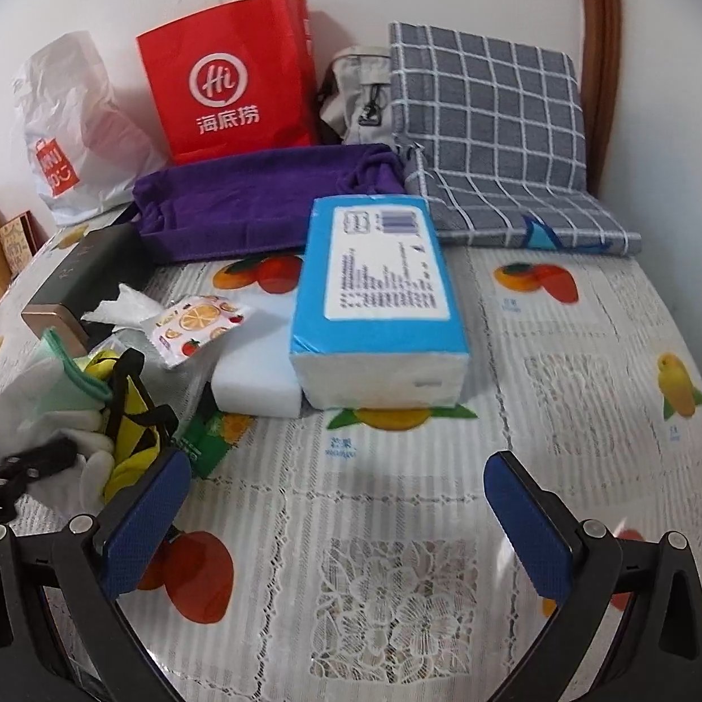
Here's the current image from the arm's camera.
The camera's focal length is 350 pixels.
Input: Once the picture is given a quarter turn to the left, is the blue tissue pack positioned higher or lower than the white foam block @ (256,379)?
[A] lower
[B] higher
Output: B
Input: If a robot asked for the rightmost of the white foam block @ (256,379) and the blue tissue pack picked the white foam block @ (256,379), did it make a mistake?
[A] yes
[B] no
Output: A
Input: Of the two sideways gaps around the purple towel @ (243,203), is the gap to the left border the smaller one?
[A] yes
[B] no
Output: A
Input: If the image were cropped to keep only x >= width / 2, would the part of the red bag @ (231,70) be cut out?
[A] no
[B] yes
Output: B
